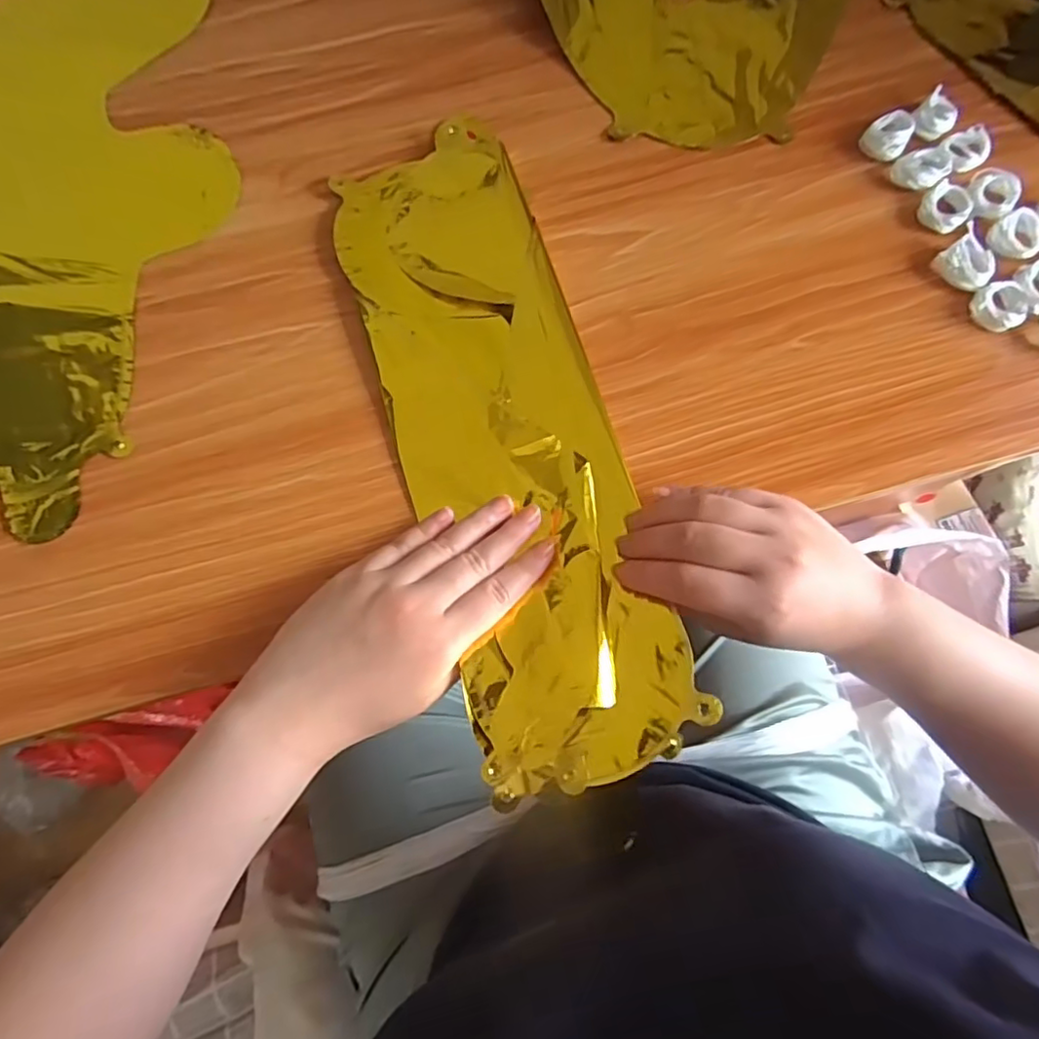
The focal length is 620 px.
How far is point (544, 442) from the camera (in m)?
0.349
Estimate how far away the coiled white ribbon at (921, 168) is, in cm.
39.2
